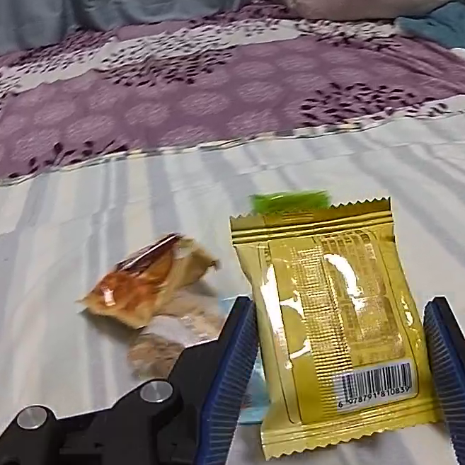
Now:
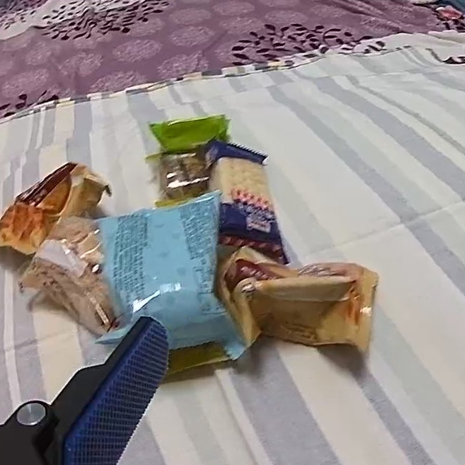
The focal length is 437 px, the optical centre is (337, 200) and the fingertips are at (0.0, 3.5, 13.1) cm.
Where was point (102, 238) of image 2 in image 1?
[220, 316]
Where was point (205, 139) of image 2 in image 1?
[310, 215]
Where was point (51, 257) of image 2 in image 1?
[170, 336]
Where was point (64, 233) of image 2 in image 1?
[178, 309]
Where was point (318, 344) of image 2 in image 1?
[433, 420]
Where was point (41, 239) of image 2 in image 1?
[151, 313]
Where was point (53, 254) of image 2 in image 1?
[172, 332]
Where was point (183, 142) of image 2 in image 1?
[288, 217]
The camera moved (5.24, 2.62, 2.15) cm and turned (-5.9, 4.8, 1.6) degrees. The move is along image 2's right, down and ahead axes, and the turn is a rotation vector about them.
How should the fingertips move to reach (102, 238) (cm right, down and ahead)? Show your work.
Match in image 1: (220, 316)
Lens distortion: too large to triangulate
Estimated depth ~ 22.7 cm
Right of the camera ~ -13.7 cm
Down from the camera ~ 2.3 cm
From the fingertips = (right, down, depth) - fingertips = (-13.7, 2.3, 22.7) - (0.0, 3.5, 13.1) = (-13.7, -1.2, 9.6) cm
Between the fingers? no
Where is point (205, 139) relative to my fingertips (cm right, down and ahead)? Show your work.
Match in image 1: (310, 215)
Lens distortion: small
Without the rotation = (310, 215) rotated by (5.9, -4.8, -1.6) degrees = (273, 171)
Parallax in x = 273 - 205 = 68 px
Pixels from centre = 273 - 337 = -64 px
Depth = (focal length * move right - pixels from centre * move ahead) / parallax = (437 * 5.24 - (-64) * 2.15) / 68 = (2289.88 - (-137.6)) / 68 = 2427.48 / 68 = 35.7 cm
Right of the camera ~ -11.2 cm
Down from the camera ~ -5.1 cm
From the fingertips = (right, down, depth) - fingertips = (-11.2, -5.1, 35.7) - (0.0, 3.5, 13.1) = (-11.2, -8.6, 22.6) cm
Between the fingers? no
